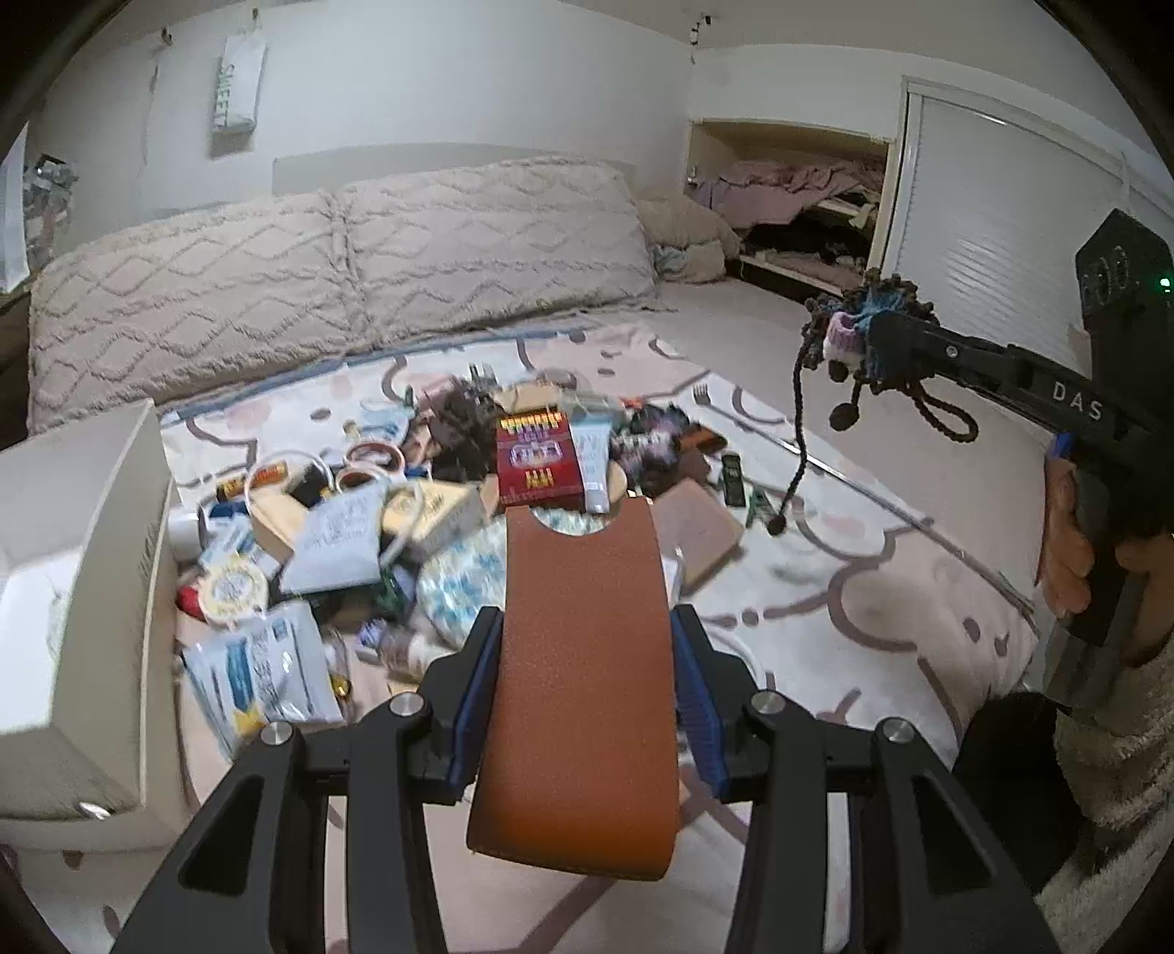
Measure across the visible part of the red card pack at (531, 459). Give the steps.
True span ≈ 5.6 cm
Opposite edges: (497, 459), (577, 459)
Span in pixels = 577 - 497 = 80 px
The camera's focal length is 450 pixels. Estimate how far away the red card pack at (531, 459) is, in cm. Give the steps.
Distance = focal length × true span / span in pixels = 450 × 5.6 / 80 = 31.5 cm
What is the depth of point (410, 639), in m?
0.221
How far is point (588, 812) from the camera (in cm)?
8.0
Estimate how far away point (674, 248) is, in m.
1.146
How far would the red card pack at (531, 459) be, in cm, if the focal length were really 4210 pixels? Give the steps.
Distance = focal length × true span / span in pixels = 4210 × 5.6 / 80 = 294.7 cm
